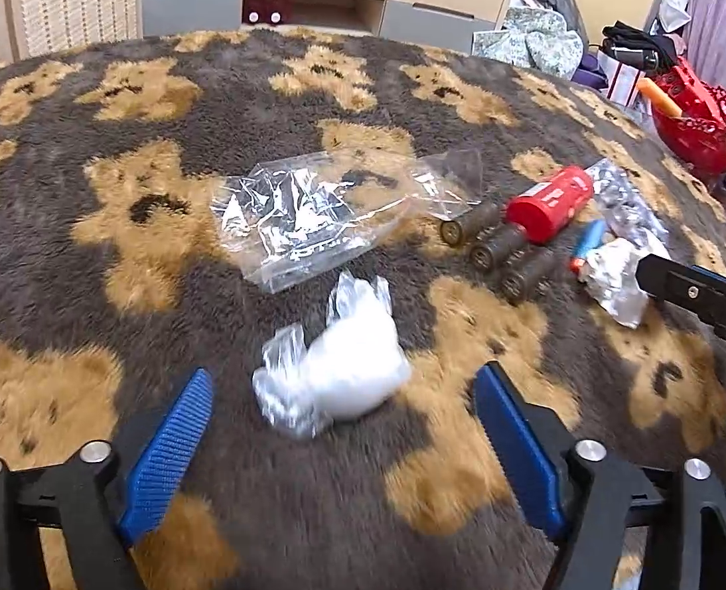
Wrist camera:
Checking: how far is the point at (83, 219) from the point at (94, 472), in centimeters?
roughly 16.9 cm
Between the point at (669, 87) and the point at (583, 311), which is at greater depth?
the point at (669, 87)
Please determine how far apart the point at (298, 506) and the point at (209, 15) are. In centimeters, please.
roughly 149.4 cm
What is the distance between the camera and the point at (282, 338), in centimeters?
roughly 13.8 cm
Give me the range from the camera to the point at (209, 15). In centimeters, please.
roughly 109.1 cm
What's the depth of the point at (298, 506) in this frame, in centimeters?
roughly 12.9 cm
